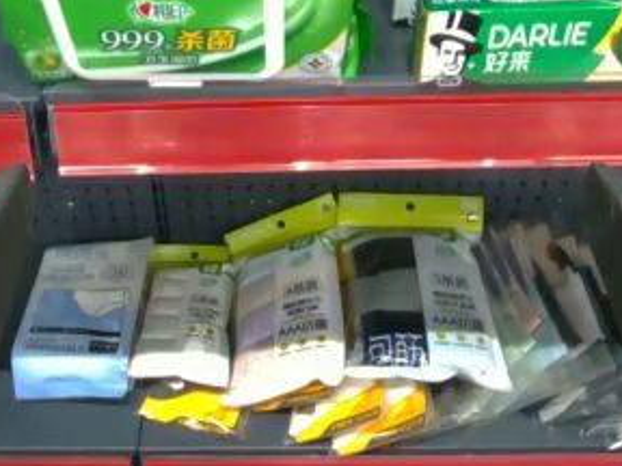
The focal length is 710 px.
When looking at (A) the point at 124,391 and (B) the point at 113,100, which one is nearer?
(B) the point at 113,100

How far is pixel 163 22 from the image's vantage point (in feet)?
1.077

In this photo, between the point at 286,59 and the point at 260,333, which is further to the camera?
the point at 260,333

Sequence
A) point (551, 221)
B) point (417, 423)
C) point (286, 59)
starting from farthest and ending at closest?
point (551, 221), point (417, 423), point (286, 59)

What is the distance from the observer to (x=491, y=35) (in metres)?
0.367

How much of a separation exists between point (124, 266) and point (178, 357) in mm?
145

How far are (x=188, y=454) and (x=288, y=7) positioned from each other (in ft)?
1.630

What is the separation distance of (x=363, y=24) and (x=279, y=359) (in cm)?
39.7

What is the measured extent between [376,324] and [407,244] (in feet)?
0.346

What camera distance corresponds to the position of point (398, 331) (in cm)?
68.1

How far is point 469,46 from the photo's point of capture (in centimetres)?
36.9

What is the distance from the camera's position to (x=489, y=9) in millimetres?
359

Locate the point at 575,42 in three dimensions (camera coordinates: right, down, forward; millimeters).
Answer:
(135, -99, 378)

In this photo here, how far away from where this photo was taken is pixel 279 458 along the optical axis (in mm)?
696

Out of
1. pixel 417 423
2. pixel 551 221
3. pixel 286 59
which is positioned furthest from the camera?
pixel 551 221

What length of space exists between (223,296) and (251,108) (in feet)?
1.463

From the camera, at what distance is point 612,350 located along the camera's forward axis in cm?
75.8

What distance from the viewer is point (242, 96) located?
0.371 meters

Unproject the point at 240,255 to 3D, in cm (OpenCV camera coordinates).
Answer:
(-8.3, 2.6, 81.6)

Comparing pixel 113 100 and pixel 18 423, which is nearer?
pixel 113 100

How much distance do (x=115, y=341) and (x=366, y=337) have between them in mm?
256

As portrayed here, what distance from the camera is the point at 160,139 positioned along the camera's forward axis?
374 millimetres

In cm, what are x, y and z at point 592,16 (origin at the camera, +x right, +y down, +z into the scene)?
(14.1, -11.0, 37.0)
